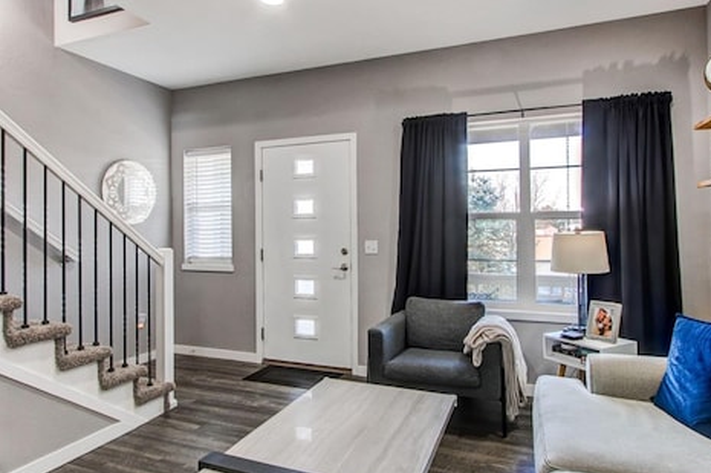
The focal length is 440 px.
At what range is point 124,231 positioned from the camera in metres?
2.97

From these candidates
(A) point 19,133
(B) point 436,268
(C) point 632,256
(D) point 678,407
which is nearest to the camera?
(D) point 678,407

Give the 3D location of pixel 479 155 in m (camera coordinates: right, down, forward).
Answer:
(1.00, -0.66, 3.58)

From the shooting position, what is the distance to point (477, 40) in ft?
11.2

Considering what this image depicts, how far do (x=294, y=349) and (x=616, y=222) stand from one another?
113 inches

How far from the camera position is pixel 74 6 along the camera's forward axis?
349 centimetres

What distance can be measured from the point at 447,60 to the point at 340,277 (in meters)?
2.04

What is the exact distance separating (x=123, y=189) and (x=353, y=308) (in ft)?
7.81

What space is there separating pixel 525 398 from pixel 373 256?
158cm

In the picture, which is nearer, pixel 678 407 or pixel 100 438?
pixel 678 407

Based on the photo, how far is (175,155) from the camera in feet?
15.2

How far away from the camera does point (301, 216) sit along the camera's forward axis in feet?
13.5

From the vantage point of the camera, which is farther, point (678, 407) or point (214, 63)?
point (214, 63)

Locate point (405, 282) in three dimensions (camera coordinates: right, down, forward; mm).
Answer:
(411, 368, 3608)

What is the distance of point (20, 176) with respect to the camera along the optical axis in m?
3.24

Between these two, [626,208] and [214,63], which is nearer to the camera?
[626,208]

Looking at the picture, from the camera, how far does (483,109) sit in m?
3.46

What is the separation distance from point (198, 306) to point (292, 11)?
3.01 meters

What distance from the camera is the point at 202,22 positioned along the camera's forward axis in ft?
10.1

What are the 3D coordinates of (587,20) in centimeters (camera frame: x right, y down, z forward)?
(164, -152, 309)

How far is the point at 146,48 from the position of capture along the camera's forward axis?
3.52 meters

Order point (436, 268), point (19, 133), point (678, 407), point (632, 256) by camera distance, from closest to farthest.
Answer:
point (678, 407)
point (19, 133)
point (632, 256)
point (436, 268)

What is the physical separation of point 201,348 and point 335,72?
9.90 ft
